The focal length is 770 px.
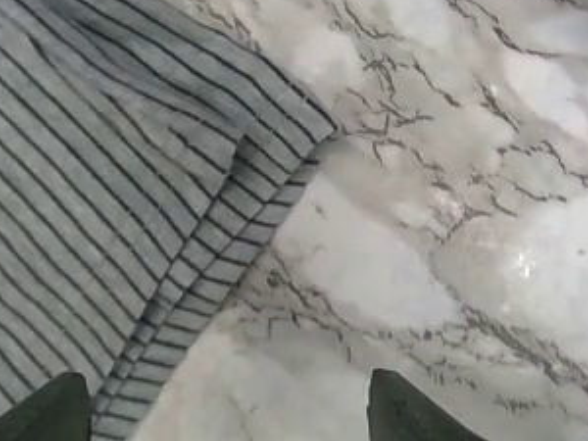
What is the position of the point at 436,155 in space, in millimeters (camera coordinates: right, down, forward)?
(37, -17, 206)

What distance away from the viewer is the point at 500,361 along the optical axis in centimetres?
21.3

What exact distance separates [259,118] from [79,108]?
48 mm

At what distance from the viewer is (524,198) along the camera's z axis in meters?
0.207

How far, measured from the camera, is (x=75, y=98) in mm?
204

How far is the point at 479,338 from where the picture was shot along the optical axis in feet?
0.695

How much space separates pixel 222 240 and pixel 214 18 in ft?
0.188

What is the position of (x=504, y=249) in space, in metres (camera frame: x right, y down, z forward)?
(0.056, 0.008, 0.209)

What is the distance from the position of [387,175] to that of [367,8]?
0.042m

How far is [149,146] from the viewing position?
0.205 metres

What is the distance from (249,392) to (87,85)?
0.094 meters

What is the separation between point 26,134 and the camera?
20.5 centimetres

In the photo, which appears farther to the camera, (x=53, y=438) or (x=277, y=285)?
(x=277, y=285)

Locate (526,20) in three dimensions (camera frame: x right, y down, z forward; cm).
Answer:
(5.8, -5.0, 20.2)

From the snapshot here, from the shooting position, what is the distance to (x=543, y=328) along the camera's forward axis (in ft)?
0.694

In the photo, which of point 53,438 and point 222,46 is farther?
point 222,46

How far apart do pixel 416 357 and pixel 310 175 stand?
5.8 centimetres

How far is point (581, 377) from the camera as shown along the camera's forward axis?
214 millimetres

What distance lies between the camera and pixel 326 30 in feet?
0.662

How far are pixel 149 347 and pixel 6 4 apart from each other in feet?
0.322
